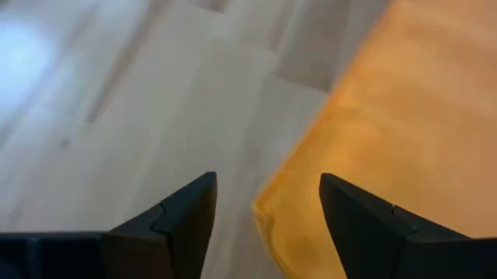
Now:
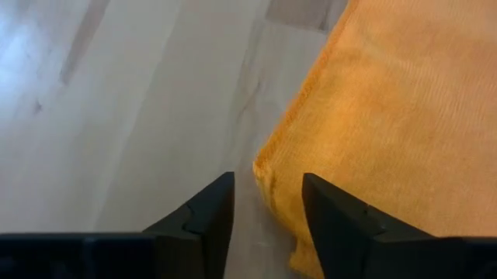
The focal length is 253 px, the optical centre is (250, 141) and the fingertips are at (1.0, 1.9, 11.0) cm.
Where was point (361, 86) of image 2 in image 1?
[356, 141]
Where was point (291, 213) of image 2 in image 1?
[287, 257]
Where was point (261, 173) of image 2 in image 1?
[260, 215]
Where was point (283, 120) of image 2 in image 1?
[284, 166]
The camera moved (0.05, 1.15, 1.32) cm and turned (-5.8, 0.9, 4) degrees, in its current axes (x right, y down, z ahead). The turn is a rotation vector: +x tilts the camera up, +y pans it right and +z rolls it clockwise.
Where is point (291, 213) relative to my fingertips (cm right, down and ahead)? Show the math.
In image 1: (287, 257)
Lens distortion: small, but there's too little parallax to triangulate reliably
Depth by eye ~ 11.6 cm
Right of the camera = (x - centre x) * depth / focal length = (291 - 250) * 11.6 / 253 = 1.9 cm
Down from the camera = (y - centre y) * depth / focal length = (213 - 141) * 11.6 / 253 = 3.3 cm
Offset = (right, down, depth) - fingertips = (1.9, 3.3, 11.6) - (1.0, 1.9, 11.0) = (0.9, 1.4, 0.6) cm
If I closed now, would that point be between the fingertips? maybe
